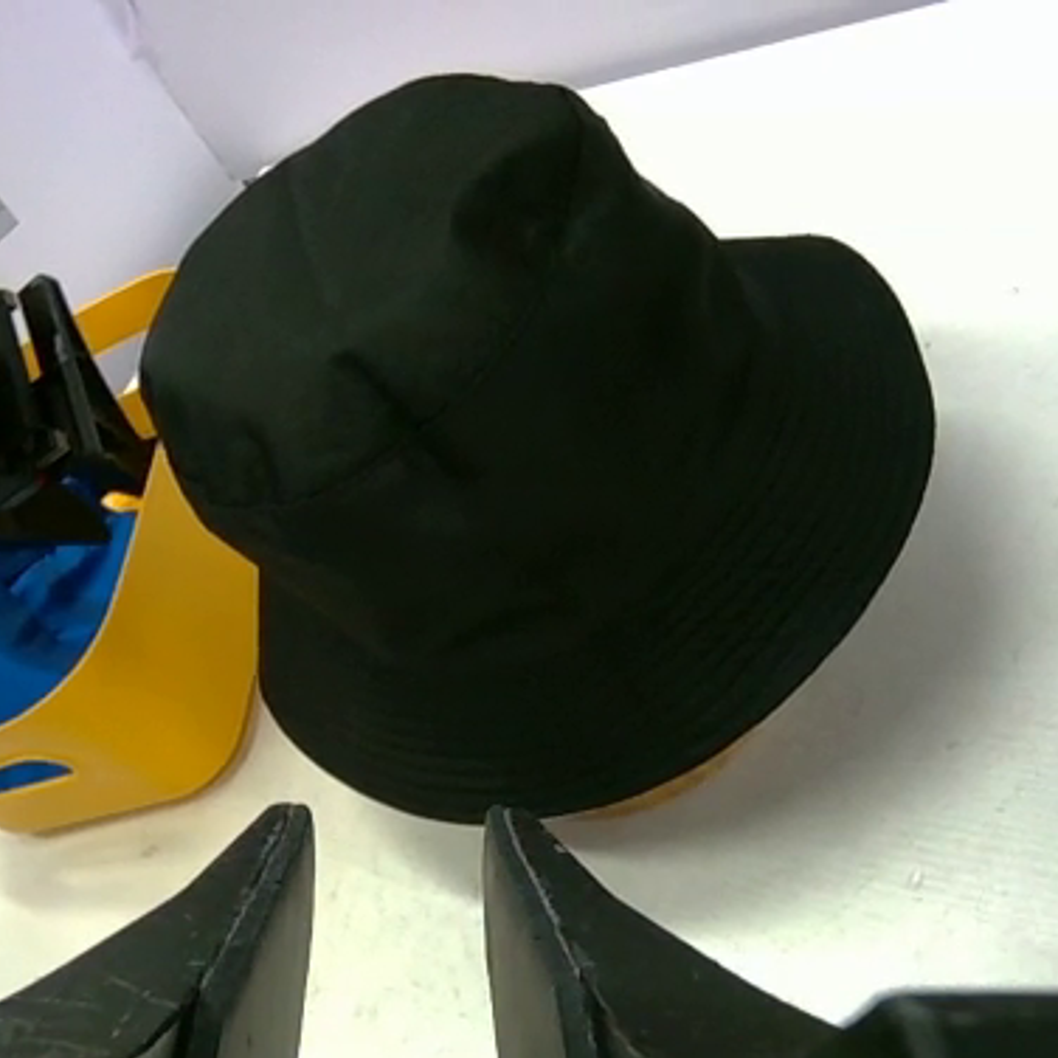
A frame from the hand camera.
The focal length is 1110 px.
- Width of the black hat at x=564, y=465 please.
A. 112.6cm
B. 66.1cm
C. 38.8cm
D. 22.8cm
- D
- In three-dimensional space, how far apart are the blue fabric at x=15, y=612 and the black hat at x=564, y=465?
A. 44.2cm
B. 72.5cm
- A
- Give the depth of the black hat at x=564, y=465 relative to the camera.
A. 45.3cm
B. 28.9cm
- B
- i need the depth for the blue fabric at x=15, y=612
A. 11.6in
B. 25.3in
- B
